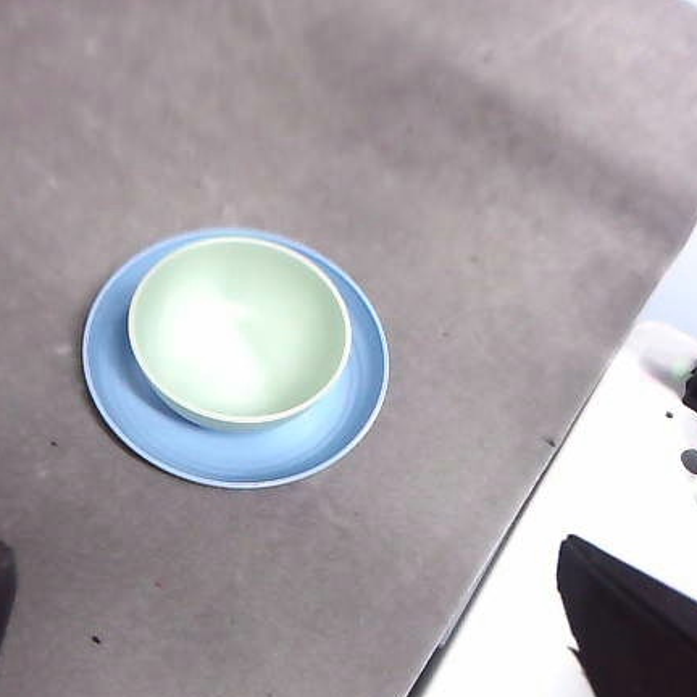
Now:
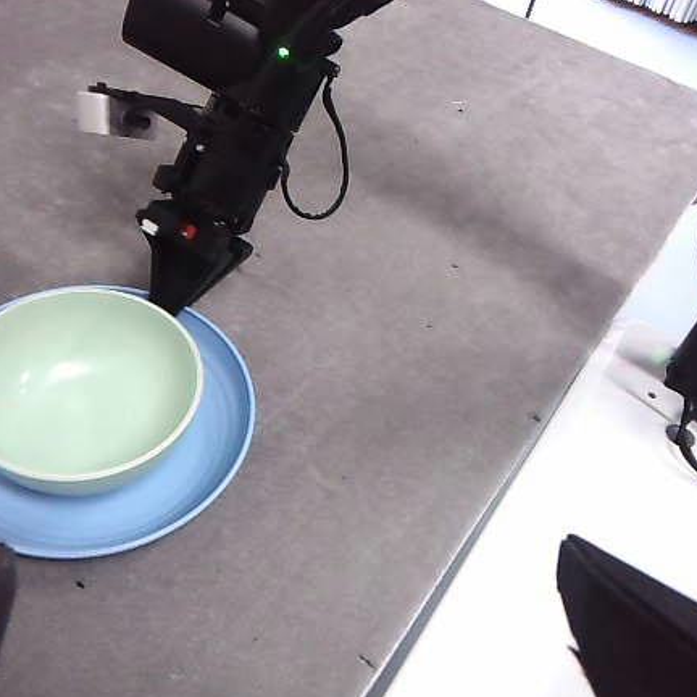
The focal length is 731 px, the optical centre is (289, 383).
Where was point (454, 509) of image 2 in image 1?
[466, 547]
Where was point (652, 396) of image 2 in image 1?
[670, 415]
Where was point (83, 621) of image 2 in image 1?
[102, 679]
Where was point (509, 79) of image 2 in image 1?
[540, 17]
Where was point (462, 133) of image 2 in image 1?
[487, 88]
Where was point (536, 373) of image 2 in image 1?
[554, 389]
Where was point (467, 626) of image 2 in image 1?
[474, 674]
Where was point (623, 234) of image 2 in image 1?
[652, 218]
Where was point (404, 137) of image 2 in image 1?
[425, 95]
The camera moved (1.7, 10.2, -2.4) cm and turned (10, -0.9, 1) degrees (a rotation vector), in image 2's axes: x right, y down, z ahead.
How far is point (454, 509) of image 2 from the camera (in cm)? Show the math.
Match in image 1: (466, 547)
Lens distortion: small
Corrected for the turn = (466, 547) rotated by (-10, 0.9, -1) degrees = (493, 685)
Disparity in y = 685 - 509 = 176 px
Pixels from centre = 685 - 383 = 302 px
Depth = (focal length * move down - pixels from centre * move ahead) / disparity = (731 * 10.2 - 302 * (-2.4)) / 176 = (7456.2 - (-724.8)) / 176 = 8181 / 176 = 46.5 cm
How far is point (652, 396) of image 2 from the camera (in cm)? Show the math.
Match in image 1: (670, 415)
Lens distortion: small
Corrected for the turn = (670, 415) rotated by (-10, 0.9, -1) degrees = (695, 539)
Disparity in y = 539 - 396 = 143 px
Pixels from centre = 539 - 383 = 156 px
Depth = (focal length * move down - pixels from centre * move ahead) / disparity = (731 * 10.2 - 156 * (-2.4)) / 143 = (7456.2 - (-374.4)) / 143 = 7830.6 / 143 = 54.8 cm
